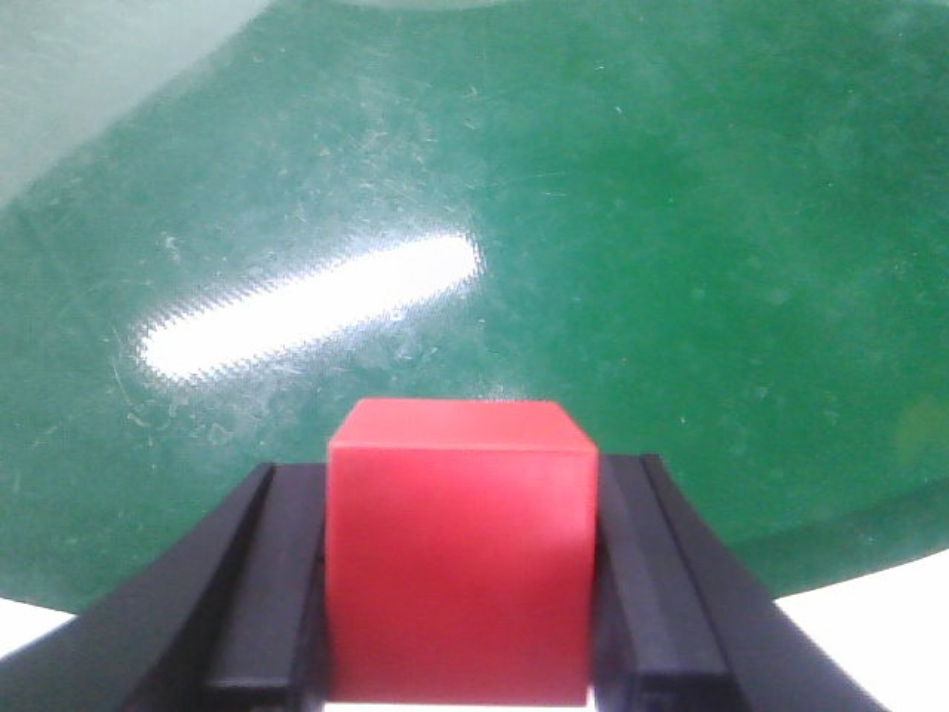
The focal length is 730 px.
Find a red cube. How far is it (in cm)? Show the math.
Position in the image: (463, 500)
Edges: (326, 549), (591, 555)
Apparent size = sqrt((591 - 326)**2 + (555 - 549)**2) = 265 px
Physical size ~ 3.3 cm
Distance = focal length * physical size / apparent size = 730 * 3.3 / 265 = 9.1 cm
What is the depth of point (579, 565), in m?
0.093
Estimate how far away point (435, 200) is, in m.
0.450
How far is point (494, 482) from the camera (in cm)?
9.2
